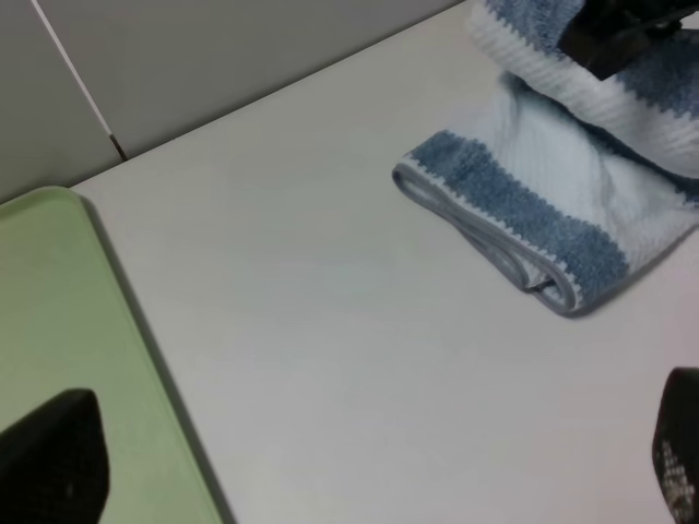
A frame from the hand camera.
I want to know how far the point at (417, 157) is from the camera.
About 49.4 cm

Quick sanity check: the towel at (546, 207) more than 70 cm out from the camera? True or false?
False

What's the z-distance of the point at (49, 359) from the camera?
About 48.4 cm

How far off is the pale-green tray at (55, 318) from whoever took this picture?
About 50.5 cm

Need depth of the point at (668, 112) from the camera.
About 43.9 cm

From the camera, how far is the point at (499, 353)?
About 46.4 cm

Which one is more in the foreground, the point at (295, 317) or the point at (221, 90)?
The point at (295, 317)

